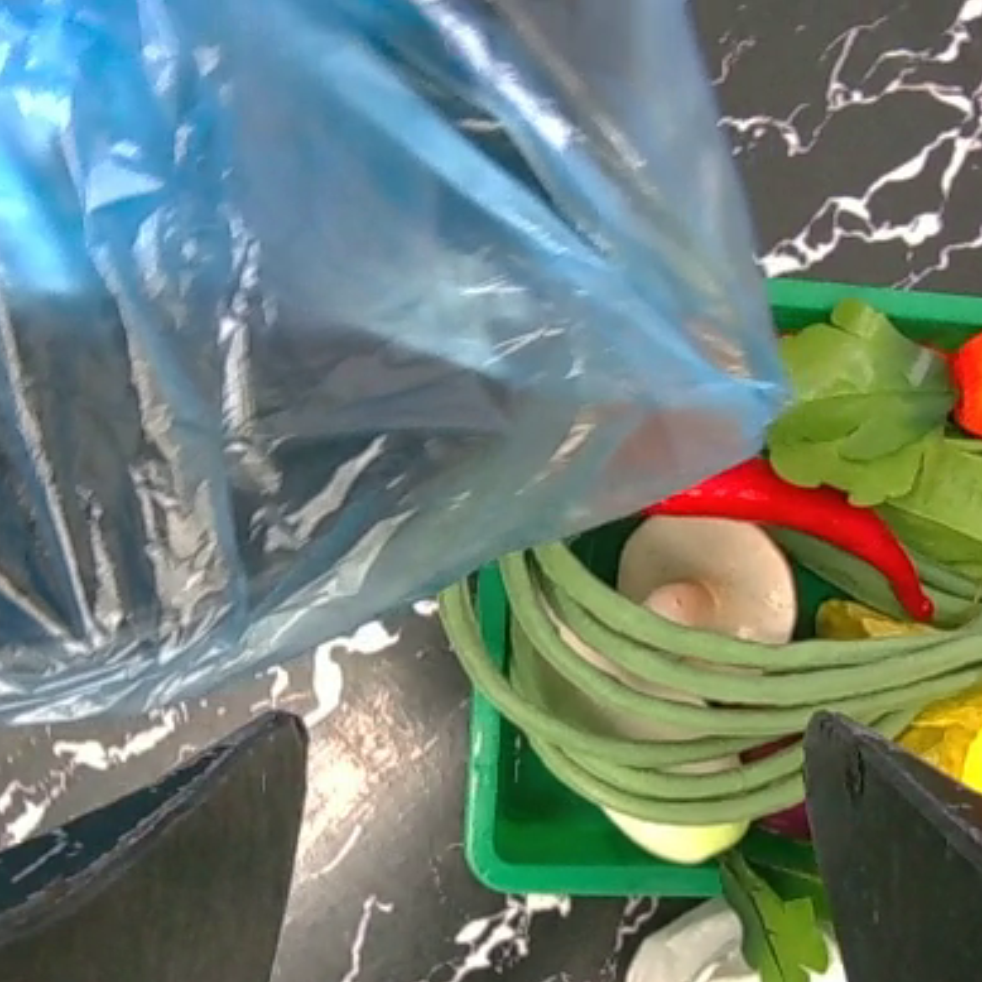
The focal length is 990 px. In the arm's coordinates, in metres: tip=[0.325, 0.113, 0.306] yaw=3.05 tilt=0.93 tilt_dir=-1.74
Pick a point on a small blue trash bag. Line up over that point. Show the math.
Small blue trash bag: pixel (193, 324)
Going straight down, the gripper lands at: (503, 699)
Gap right in the image ≈ -0.056 m
Gap up in the image ≈ 0.064 m
Image right, in the arm's axes = (cos(yaw), sin(yaw)) = (cos(3.05), sin(3.05)) = (-0.996, 0.091)
Image up, in the arm's axes = (-sin(yaw), cos(yaw)) = (-0.091, -0.996)
Move = gap right * image right + gap up * image up = -0.056 * (-0.996, 0.091) + 0.064 * (-0.091, -0.996) = (0.050, -0.069) m
New position = tip + move = (0.325, 0.113) + (0.050, -0.069) = (0.375, 0.044) m
Length of the move = sqrt(0.050^2 + (-0.069)^2) = 0.085 m
Lined up to begin with (within 0.02 m)? 0.085 >= 0.02, so no
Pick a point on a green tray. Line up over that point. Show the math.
Green tray: pixel (536, 839)
Going straight down, the gripper lands at: (503, 699)
Gap right in the image ≈ 0.015 m
Gap up in the image ≈ -0.059 m
Image right, in the arm's axes = (cos(yaw), sin(yaw)) = (cos(3.05), sin(3.05)) = (-0.996, 0.091)
Image up, in the arm's axes = (-sin(yaw), cos(yaw)) = (-0.091, -0.996)
Move = gap right * image right + gap up * image up = 0.015 * (-0.996, 0.091) + (-0.059) * (-0.091, -0.996) = (-0.010, 0.060) m
New position = tip + move = (0.325, 0.113) + (-0.010, 0.060) = (0.315, 0.173) m
Length of the move = sqrt((-0.010)^2 + 0.060^2) = 0.061 m
Lined up to begin with (within 0.02 m)? 0.061 >= 0.02, so no
